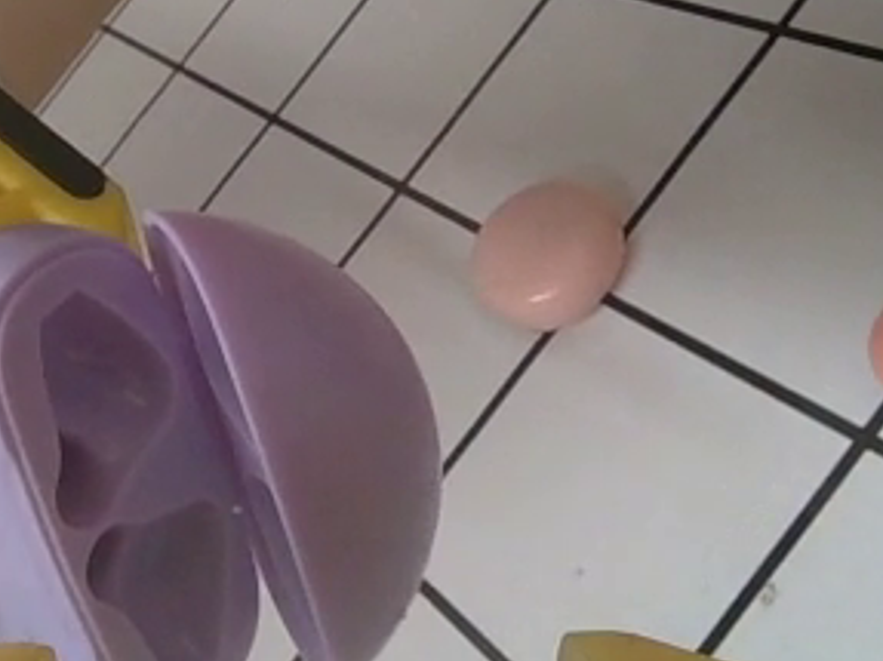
The lid at (x=315, y=379) length?
1.5 inches
Distance, the purple charging case at (x=136, y=435) to the lid at (x=315, y=379)?
0.7 inches
At what distance from the camera does the purple charging case at (x=136, y=435) appear?
4.2 inches
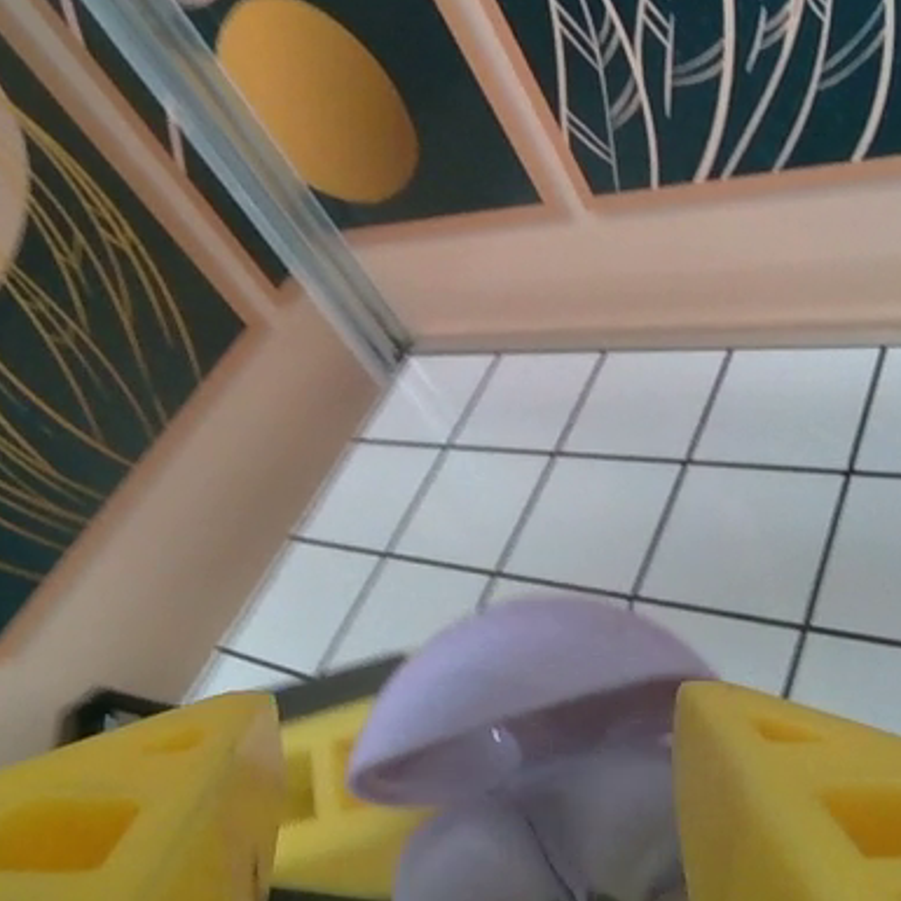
The rounded lid at (x=541, y=679) length?
1.6 inches
At what distance from the camera does the rounded lid at (x=541, y=679) appear?
4.1 inches
